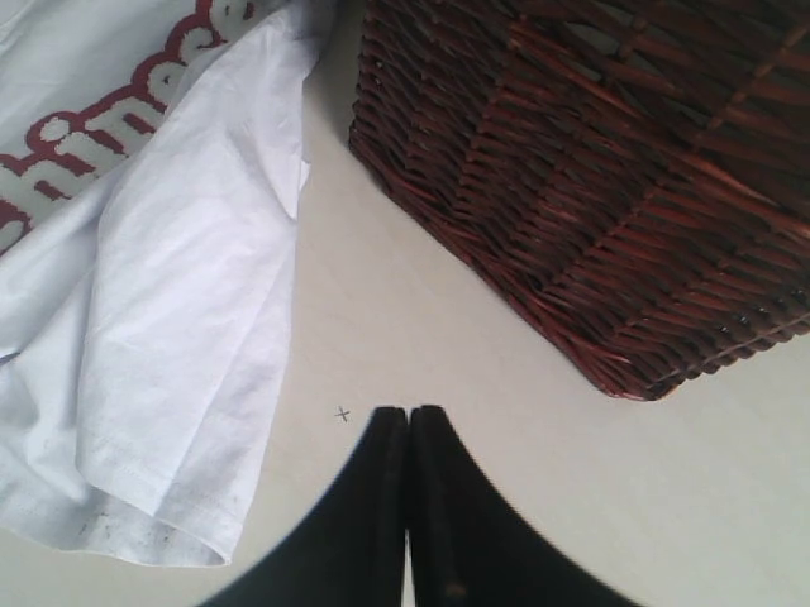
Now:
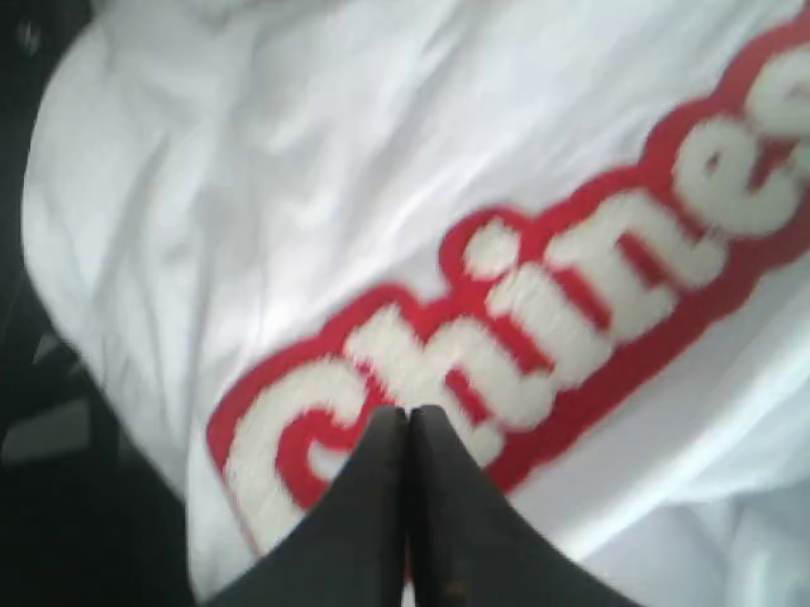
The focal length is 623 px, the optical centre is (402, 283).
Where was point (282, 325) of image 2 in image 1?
out of view
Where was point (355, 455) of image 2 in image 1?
on the gripper
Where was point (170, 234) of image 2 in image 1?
out of view
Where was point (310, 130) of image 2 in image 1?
out of view
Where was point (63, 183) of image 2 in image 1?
out of view
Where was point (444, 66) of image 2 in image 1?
out of view
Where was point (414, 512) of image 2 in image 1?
on the gripper
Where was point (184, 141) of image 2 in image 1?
out of view
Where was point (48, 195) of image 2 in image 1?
out of view
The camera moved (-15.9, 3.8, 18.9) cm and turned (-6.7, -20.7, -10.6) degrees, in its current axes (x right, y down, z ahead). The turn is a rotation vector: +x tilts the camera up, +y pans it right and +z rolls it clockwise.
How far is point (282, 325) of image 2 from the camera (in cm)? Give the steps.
Match in image 1: out of view, so can't triangulate
Depth ≈ 23.3 cm
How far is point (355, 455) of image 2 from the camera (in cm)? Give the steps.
Match in image 1: it moves with the camera, so can't triangulate
Depth ≈ 9.6 cm
